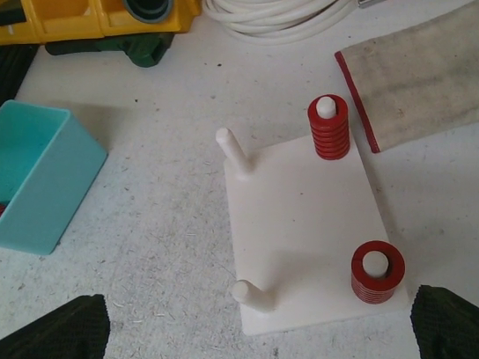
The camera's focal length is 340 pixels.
### Camera view: the teal bin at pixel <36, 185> left or right of the gripper?
The teal bin? left.

### From the camera, how far is the teal bin?
31.5 centimetres or so.

### Where does the large red spring at pixel <329, 128> sit, left or right, with respect to the gripper?
Right, no doubt.

### How far is it, along the gripper's heading, from the fingertips to the large red spring at pixel <329, 128>?
I'd say 17.9 centimetres.

